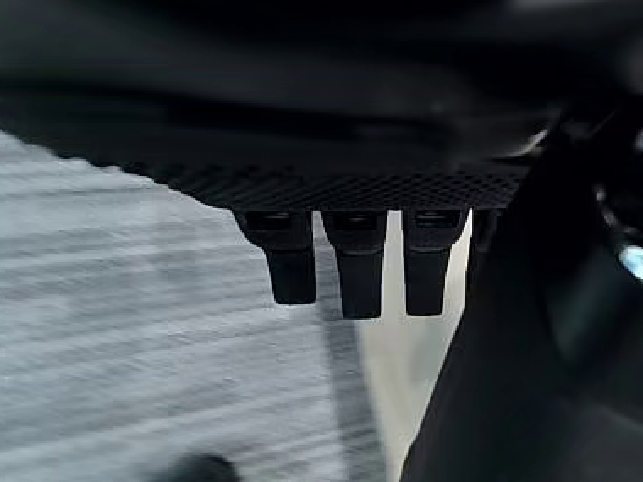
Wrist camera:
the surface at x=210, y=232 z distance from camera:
662 mm
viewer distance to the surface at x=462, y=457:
69 mm
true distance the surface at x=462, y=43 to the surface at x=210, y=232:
630 mm
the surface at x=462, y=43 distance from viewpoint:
49 mm
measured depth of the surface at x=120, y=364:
618 mm
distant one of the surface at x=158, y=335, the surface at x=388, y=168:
the surface at x=158, y=335
